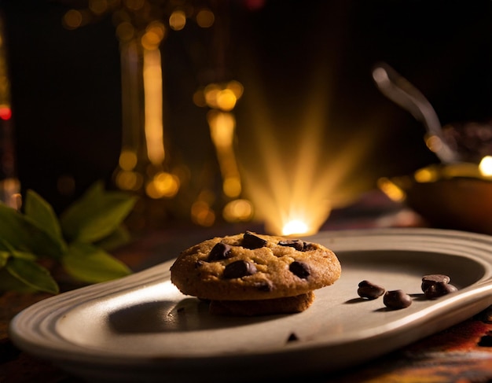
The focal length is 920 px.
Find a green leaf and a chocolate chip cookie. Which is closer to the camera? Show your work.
Green leaf: pixel (96, 215), depth ≈ 43.6 cm
Chocolate chip cookie: pixel (255, 270), depth ≈ 34.5 cm
Depths: 34.5 < 43.6
Closer to the camera: chocolate chip cookie
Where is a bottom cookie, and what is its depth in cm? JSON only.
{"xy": [262, 306], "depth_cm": 34.3}
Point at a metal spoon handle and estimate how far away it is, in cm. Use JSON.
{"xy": [413, 106], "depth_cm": 64.2}
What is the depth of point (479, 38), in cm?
94.3
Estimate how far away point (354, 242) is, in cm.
43.2
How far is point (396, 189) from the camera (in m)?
0.565
